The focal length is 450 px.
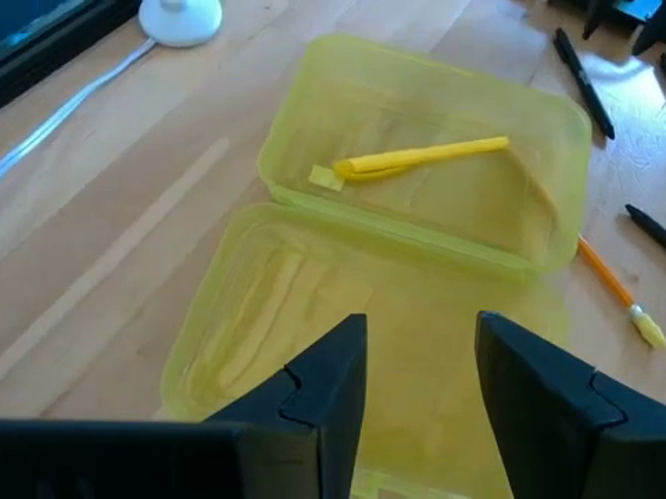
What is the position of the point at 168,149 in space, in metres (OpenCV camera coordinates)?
(-0.123, -0.076, 0.349)

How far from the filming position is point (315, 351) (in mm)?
83

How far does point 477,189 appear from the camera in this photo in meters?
0.348

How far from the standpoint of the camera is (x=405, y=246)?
320mm

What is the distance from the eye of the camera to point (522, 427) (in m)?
0.074

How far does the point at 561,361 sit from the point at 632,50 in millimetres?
526

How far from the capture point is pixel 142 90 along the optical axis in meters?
0.377

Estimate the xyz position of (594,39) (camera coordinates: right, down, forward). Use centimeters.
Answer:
(27.9, -22.4, 45.9)

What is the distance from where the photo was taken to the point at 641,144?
38.7cm

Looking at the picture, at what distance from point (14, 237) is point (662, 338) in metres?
0.439

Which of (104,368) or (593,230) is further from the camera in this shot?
(593,230)

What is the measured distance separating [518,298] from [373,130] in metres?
0.175

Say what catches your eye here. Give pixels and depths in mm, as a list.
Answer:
- yellow pen [426, 157]: 342 mm

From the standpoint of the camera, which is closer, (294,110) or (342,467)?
(342,467)

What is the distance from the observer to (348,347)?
0.084 metres

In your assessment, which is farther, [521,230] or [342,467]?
[521,230]

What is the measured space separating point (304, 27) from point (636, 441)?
45.6cm

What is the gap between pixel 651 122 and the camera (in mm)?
402
